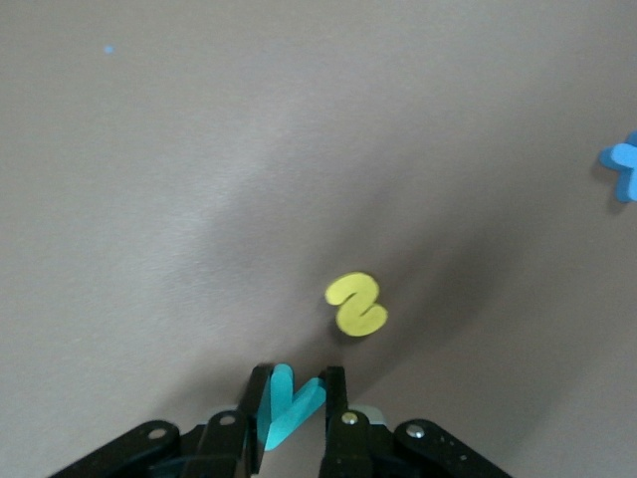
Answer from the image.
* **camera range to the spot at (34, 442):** 6.2 inches
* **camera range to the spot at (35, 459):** 6.2 inches
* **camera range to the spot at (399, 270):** 6.3 inches
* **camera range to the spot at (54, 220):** 6.1 inches
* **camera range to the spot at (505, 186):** 6.2 inches
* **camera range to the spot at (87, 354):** 6.2 inches
